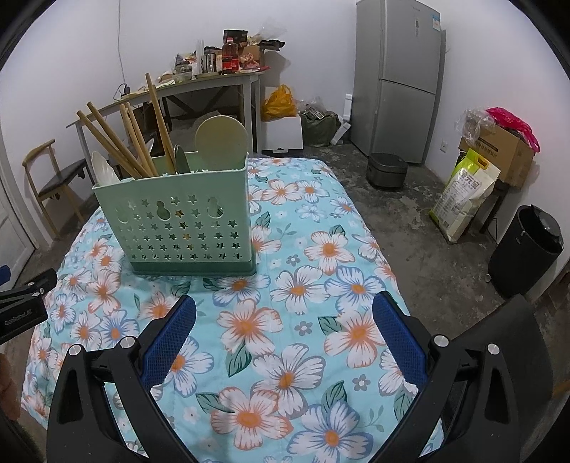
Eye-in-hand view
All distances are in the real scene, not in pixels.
A straight line from the point at <136, 285> to the point at <381, 117> would be 192 cm long.
From the look of it, the point at <136, 285> is 24 cm from the camera.
The straight-line distance between the point at <358, 117> and the point at <424, 275> is 163 cm.
The point at <424, 275> sits 88 cm from the camera.
The distance from the camera to the point at <358, 117> is 181 cm.
The point at <231, 164> lies at roughly 22 cm from the camera.
From the viewpoint of this photo, the point at <381, 117> is 150 cm away.
